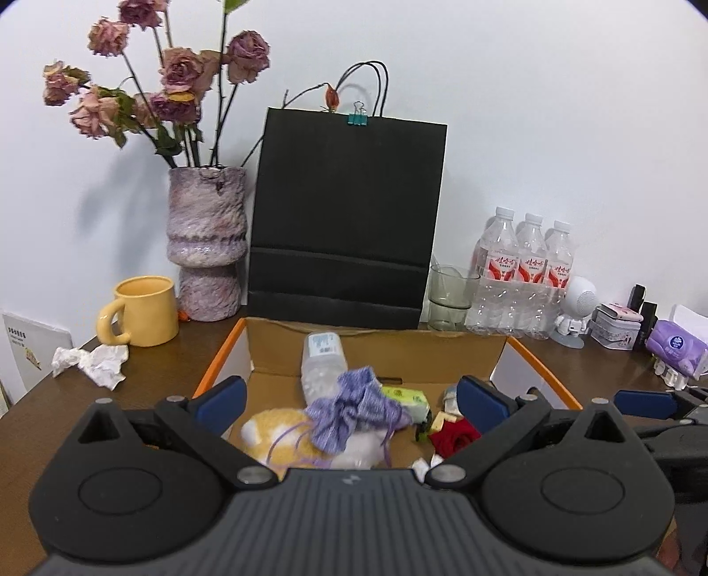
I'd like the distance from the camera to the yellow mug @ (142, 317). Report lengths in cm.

37.7 centimetres

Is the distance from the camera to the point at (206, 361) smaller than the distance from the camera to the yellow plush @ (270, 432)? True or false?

false

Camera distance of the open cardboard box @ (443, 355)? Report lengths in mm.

385 millimetres

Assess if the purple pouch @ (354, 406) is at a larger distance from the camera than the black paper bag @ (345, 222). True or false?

false

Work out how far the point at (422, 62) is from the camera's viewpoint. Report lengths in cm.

44.9 centimetres

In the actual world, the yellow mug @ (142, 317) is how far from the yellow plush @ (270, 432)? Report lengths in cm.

28.5 centimetres

